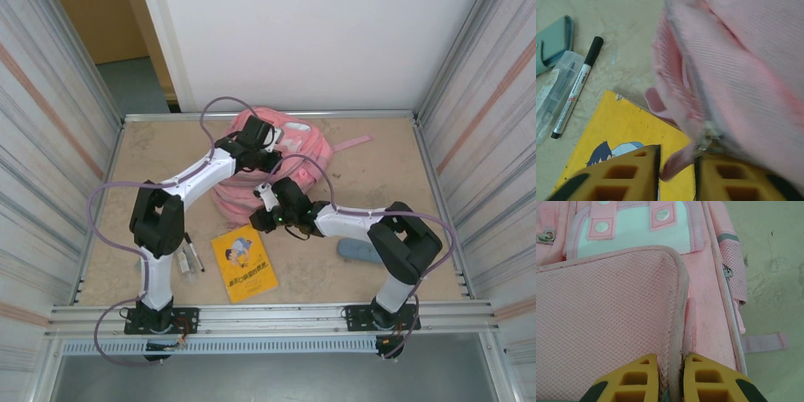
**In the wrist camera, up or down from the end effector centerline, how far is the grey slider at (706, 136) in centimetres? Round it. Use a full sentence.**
Relative to where the jaws point in the wrist view, the grey slider at (706, 136) is 2 centimetres up.

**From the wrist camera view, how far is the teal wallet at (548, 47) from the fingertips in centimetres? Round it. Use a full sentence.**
The Euclidean distance from the gripper fingertips to the teal wallet at (548, 47) is 30 centimetres.

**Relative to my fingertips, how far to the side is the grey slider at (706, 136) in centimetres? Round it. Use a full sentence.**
The TCP must translate sideways to align with the grey slider at (706, 136), by 1 centimetre right.

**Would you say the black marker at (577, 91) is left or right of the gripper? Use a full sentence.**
Relative to the gripper, the black marker at (577, 91) is on the left.

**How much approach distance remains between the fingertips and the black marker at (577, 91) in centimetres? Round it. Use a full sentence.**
Along the gripper's pointing direction, the black marker at (577, 91) lies ahead of the fingertips by 15 centimetres.

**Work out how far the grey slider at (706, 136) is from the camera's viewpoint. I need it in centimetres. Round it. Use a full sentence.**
Measured from the camera, the grey slider at (706, 136) is 8 centimetres away.

